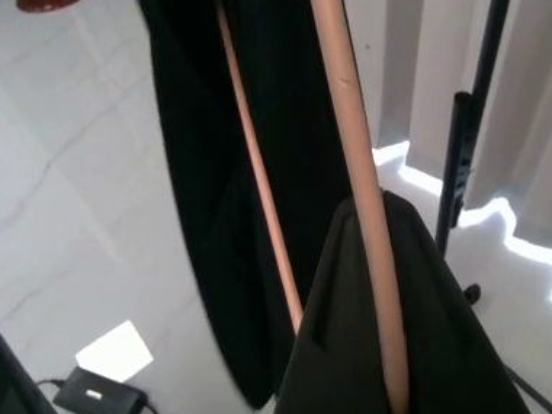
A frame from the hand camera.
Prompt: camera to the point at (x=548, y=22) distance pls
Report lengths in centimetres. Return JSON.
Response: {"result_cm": 92.6}

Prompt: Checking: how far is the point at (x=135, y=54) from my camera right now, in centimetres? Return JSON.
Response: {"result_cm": 214.2}

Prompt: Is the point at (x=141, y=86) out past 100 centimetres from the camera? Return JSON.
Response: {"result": true}

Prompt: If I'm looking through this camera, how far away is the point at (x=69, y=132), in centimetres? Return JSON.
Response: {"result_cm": 186.6}

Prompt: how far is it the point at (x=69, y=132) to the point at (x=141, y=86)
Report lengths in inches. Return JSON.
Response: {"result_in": 13.4}

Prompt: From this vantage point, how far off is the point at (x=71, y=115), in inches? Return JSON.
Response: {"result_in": 76.1}

